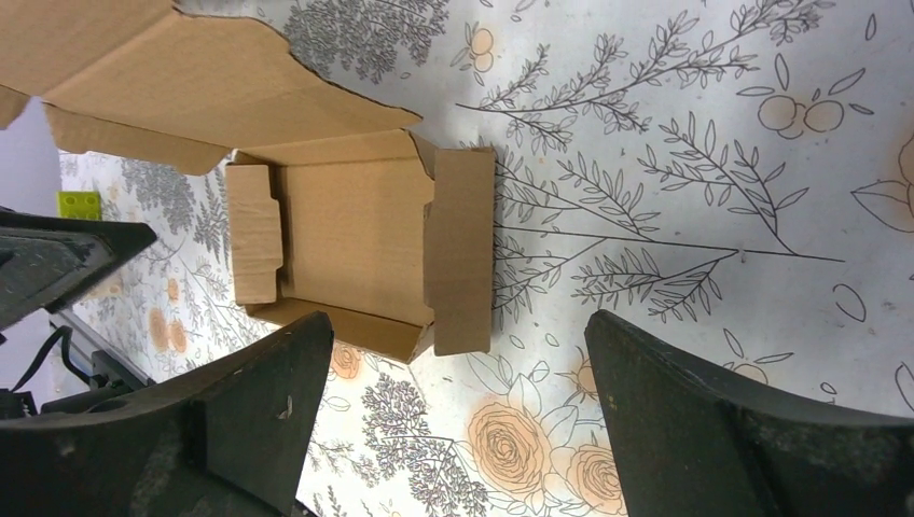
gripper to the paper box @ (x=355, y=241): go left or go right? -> That's left.
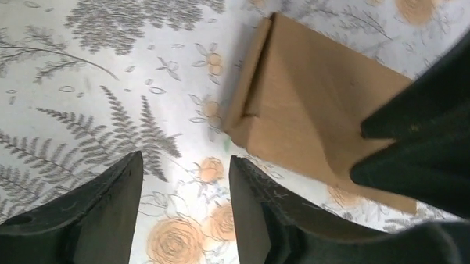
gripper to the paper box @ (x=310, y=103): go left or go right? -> That's right.
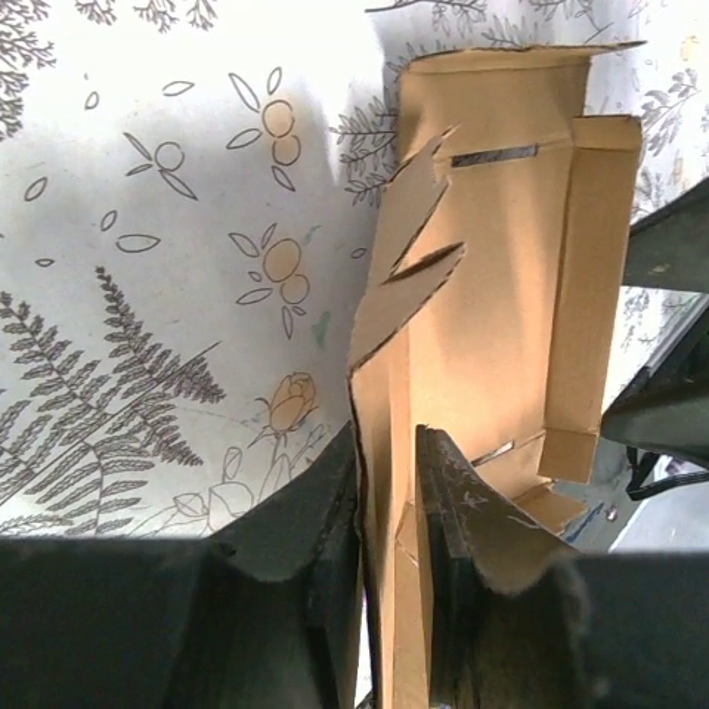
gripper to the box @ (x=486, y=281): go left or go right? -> That's right.
